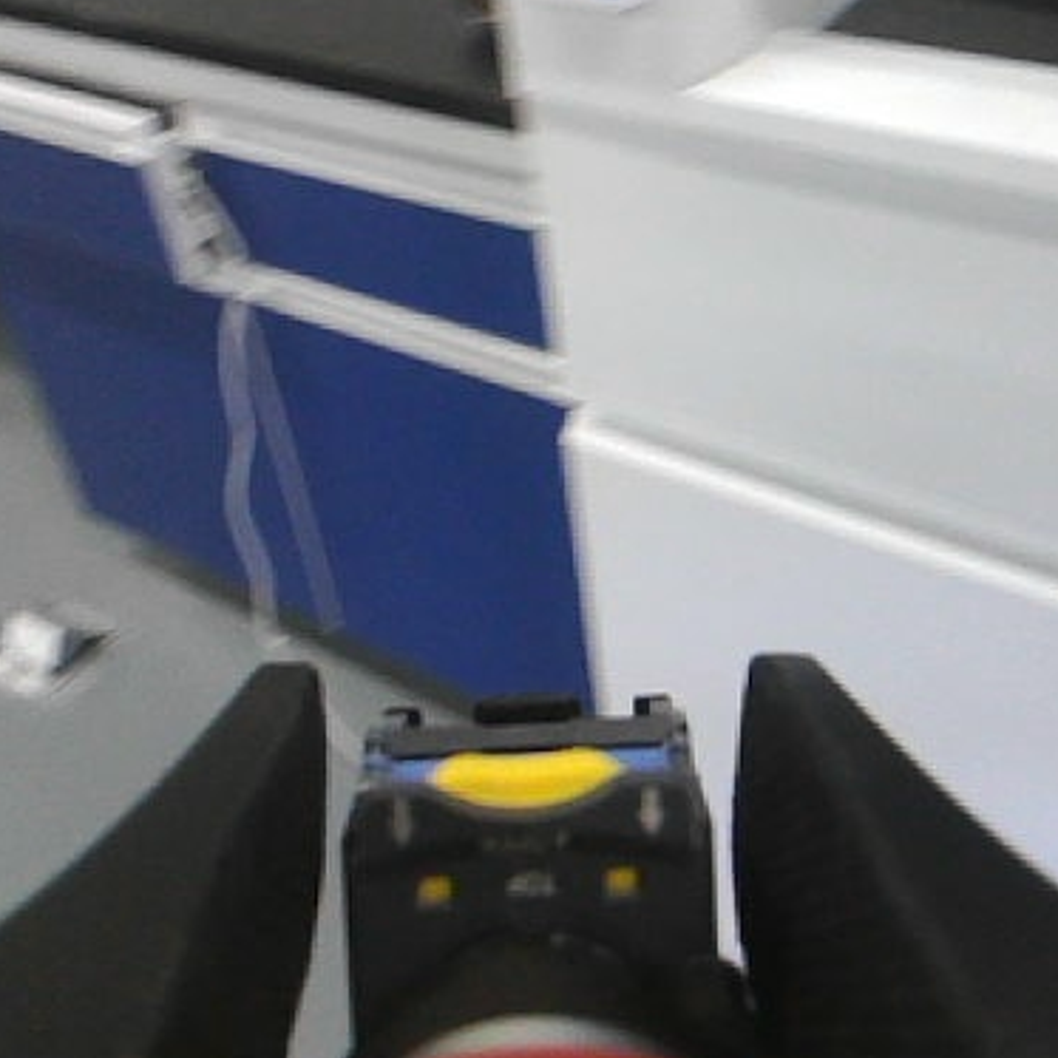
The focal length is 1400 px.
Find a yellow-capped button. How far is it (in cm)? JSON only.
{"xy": [563, 775], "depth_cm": 11.4}
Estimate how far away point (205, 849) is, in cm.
8.5
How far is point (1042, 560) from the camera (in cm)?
68.7
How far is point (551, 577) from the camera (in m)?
1.152
